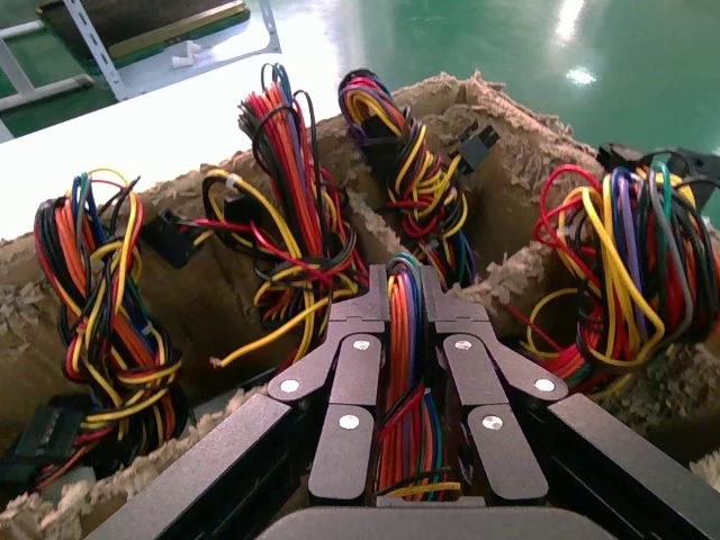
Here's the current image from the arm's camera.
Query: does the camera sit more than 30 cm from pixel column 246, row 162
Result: No.
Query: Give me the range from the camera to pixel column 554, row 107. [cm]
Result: 154.0 cm.
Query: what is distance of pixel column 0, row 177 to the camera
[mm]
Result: 677 mm.
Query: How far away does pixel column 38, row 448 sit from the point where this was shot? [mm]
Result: 186 mm.
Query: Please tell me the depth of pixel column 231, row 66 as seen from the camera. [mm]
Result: 781 mm.
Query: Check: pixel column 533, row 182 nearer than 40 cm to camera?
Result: Yes.
